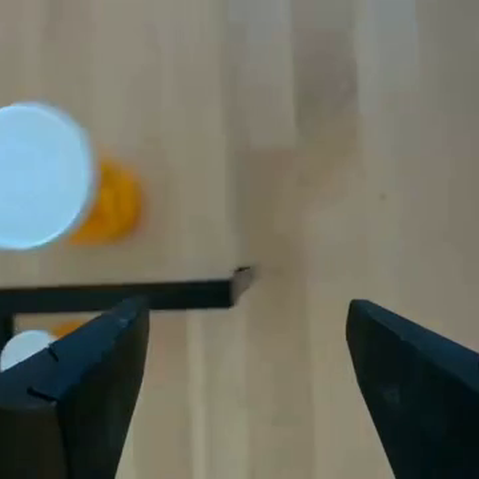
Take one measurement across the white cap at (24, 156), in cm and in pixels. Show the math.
Real size ≈ 4.7 cm
Edges: (24, 104), (24, 248)
Apparent size = 248 - 104 = 144 px
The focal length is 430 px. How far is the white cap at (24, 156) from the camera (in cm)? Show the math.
Distance = focal length * real size / apparent size = 430 * 4.7 / 144 = 14.0 cm
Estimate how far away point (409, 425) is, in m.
0.08
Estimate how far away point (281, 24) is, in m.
0.34
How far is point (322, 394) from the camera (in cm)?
32.5
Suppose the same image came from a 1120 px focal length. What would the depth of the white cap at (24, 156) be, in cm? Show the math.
Distance = focal length * real size / apparent size = 1120 * 4.7 / 144 = 36.6 cm
